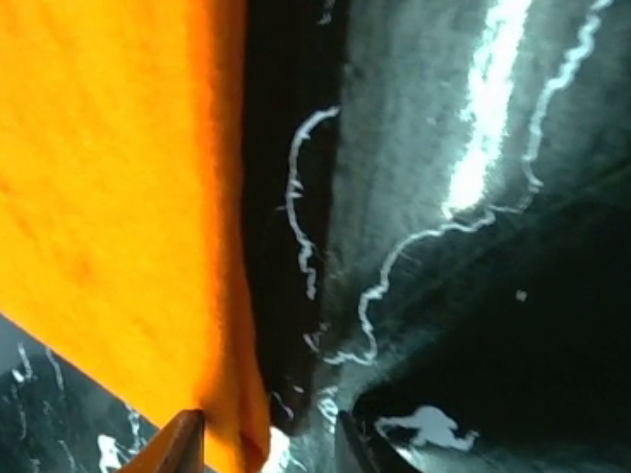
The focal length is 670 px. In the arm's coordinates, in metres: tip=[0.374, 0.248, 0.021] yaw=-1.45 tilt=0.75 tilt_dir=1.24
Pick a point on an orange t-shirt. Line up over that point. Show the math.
Orange t-shirt: pixel (26, 77)
Going straight down, the gripper lands at: (302, 395)
Error right in the picture: about -0.077 m
Error up in the picture: about 0.064 m
Picture right, in the arm's axes = (cos(yaw), sin(yaw)) = (cos(-1.45), sin(-1.45)) = (0.121, -0.993)
Picture up, in the arm's axes = (-sin(yaw), cos(yaw)) = (0.993, 0.121)
Move = error right * picture right + error up * picture up = -0.077 * (0.121, -0.993) + 0.064 * (0.993, 0.121) = (0.054, 0.084) m
Goal = tip + move = (0.374, 0.248) + (0.054, 0.084) = (0.428, 0.332) m
Length of the move = sqrt(0.054^2 + 0.084^2) = 0.100 m
Lined up already (within 0.02 m)? 0.100 >= 0.02, so no
